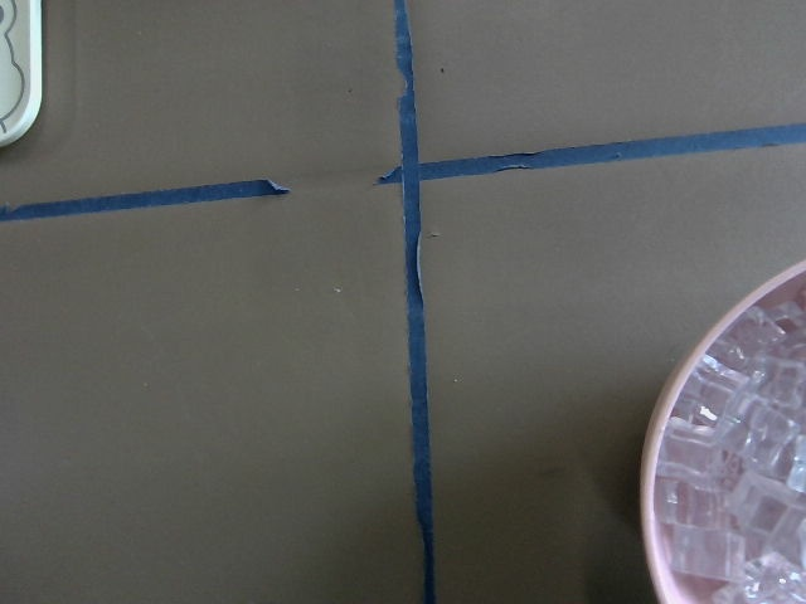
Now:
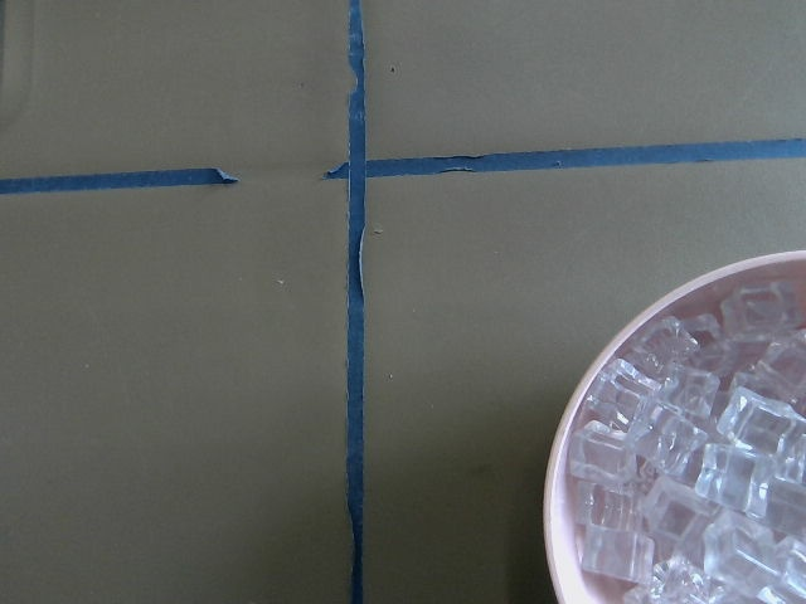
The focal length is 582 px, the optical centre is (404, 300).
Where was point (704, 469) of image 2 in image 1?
[797, 462]
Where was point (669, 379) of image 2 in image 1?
[757, 371]
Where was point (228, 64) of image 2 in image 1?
[274, 74]
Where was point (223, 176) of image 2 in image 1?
[275, 187]
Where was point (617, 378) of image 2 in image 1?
[699, 371]
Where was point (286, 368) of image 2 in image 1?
[348, 376]
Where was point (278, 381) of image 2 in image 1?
[341, 390]
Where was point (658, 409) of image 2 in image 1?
[745, 402]
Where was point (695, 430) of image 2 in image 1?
[790, 423]
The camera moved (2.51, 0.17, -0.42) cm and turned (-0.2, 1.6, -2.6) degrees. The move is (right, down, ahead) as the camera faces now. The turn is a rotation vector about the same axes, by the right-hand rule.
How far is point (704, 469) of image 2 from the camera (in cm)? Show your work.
Same point in image 1: (797, 462)
Lens distortion: small
Without the rotation = (797, 462) rotated by (0.2, -1.6, 2.6) degrees = (766, 474)
Shift in x = 766 - 704 = 62 px
Pixels from centre = 766 - 404 = 362 px
Depth = (focal length * move right - pixels from centre * move ahead) / shift = (582 * 2.51 - 362 * (-0.42)) / 62 = (1460.82 - (-152.04)) / 62 = 1612.86 / 62 = 26.0 cm
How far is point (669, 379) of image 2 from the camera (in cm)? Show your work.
Same point in image 1: (757, 371)
Lens distortion: small
Without the rotation = (757, 371) rotated by (0.2, -1.6, 2.6) degrees = (732, 383)
Shift in x = 732 - 669 = 63 px
Pixels from centre = 732 - 404 = 328 px
Depth = (focal length * move right - pixels from centre * move ahead) / shift = (582 * 2.51 - 328 * (-0.42)) / 63 = (1460.82 - (-137.76)) / 63 = 1598.58 / 63 = 25.4 cm
